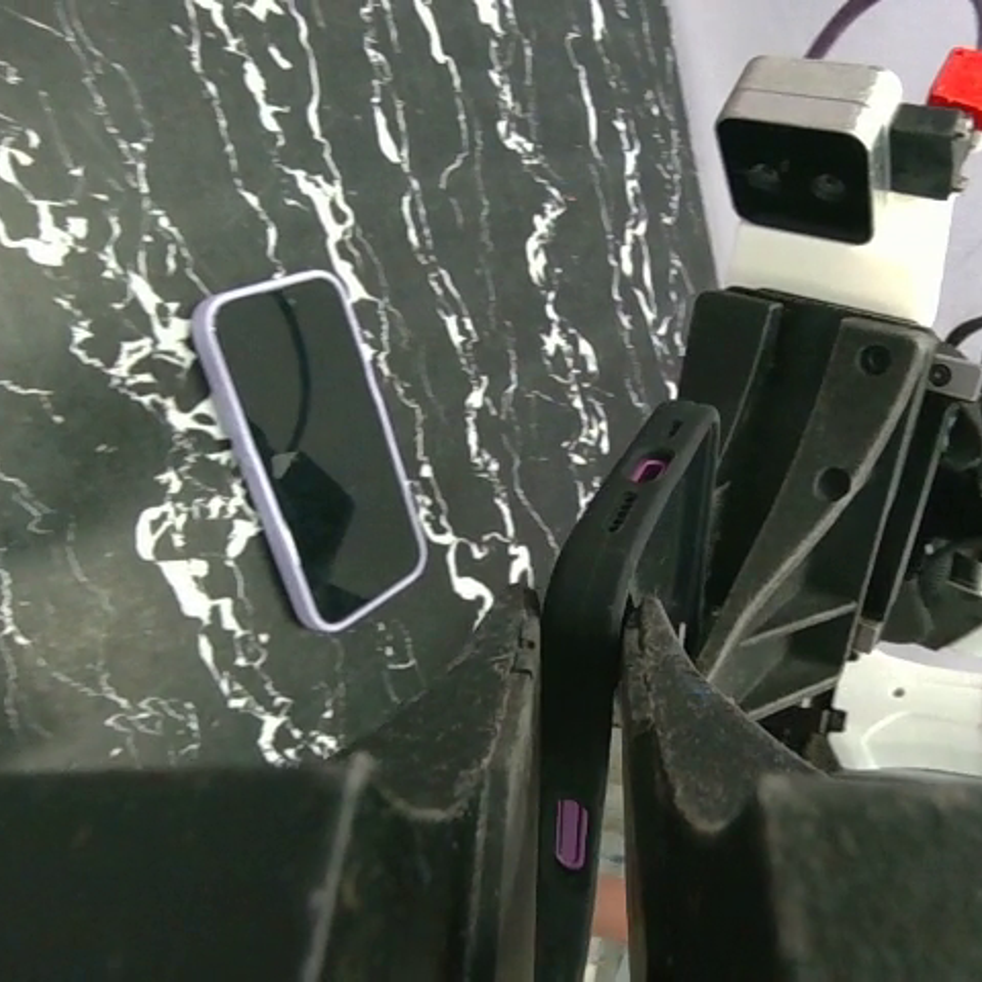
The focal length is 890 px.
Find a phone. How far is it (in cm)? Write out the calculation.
Position in the image: (287, 369)
Endpoints: (258, 283), (368, 613)
Span in the image = sqrt((368 - 258)^2 + (613 - 283)^2) = 348 px
True span ≈ 15.3 cm
Depth = focal length * true span / span in the image = 890 * 15.3 / 348 = 39.1 cm
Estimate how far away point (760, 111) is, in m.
0.219
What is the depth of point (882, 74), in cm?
21.3
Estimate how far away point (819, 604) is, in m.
0.238
